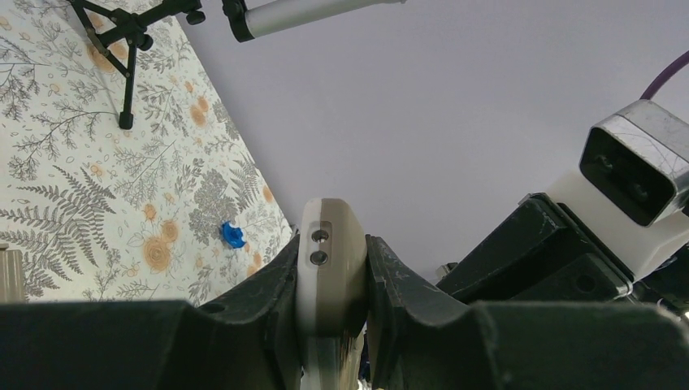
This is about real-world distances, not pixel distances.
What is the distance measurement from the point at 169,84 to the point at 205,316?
63.2cm

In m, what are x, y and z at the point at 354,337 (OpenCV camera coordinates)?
(0.003, 0.043, 0.109)

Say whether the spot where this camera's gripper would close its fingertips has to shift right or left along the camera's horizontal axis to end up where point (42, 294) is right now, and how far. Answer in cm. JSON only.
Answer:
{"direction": "left", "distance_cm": 27.0}

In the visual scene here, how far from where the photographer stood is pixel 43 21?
0.389m

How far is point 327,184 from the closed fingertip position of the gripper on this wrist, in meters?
0.682

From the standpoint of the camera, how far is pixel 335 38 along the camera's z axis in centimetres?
67.2

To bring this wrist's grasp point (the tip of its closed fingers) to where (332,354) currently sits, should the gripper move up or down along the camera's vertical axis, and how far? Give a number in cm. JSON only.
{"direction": "down", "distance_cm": 2.6}

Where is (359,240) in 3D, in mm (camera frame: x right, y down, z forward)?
(4, 14, 115)

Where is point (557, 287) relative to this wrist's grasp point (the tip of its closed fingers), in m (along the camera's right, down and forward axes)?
(0.100, 0.022, 0.011)

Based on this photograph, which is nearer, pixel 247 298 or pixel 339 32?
pixel 247 298

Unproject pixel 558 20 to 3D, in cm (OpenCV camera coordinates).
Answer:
(38.8, -32.5, 63.0)

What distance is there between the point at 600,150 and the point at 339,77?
609 millimetres

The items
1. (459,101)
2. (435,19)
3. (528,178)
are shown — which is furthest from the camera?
(528,178)

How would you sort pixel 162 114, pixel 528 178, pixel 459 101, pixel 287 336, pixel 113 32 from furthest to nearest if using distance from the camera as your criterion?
pixel 528 178 > pixel 459 101 > pixel 162 114 > pixel 113 32 > pixel 287 336

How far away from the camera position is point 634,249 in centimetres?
15.8

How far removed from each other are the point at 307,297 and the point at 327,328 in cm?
1.0

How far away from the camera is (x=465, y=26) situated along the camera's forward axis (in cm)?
64.7

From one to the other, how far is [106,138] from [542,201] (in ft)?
1.537

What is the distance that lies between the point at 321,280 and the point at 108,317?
68 millimetres

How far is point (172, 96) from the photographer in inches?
22.39

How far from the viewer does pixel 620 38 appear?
63.8 cm

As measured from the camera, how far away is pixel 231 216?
63.5 cm

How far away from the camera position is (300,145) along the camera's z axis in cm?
78.4

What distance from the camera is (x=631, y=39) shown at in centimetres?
63.6

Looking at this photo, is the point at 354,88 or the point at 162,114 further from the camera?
the point at 354,88

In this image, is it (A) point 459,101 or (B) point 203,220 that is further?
(A) point 459,101

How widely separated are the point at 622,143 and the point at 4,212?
1.447 feet
